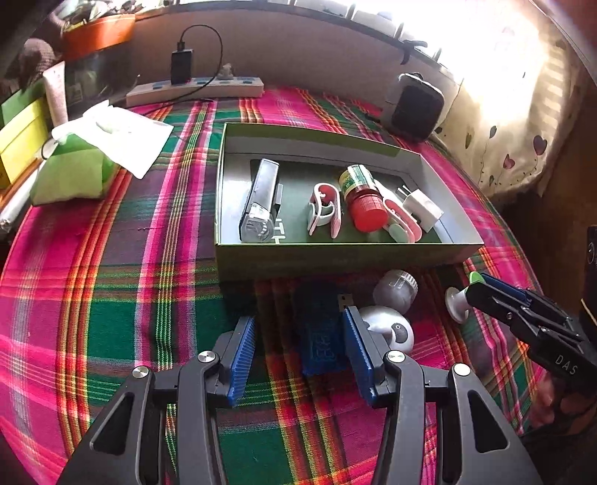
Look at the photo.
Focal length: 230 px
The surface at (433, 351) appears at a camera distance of 139mm.
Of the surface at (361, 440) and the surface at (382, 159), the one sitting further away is the surface at (382, 159).
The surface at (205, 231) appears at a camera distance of 154mm.
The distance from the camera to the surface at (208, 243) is 149mm.
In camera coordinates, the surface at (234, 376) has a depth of 71mm.
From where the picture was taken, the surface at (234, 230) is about 157mm away.
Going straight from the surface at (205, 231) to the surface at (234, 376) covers 111mm.
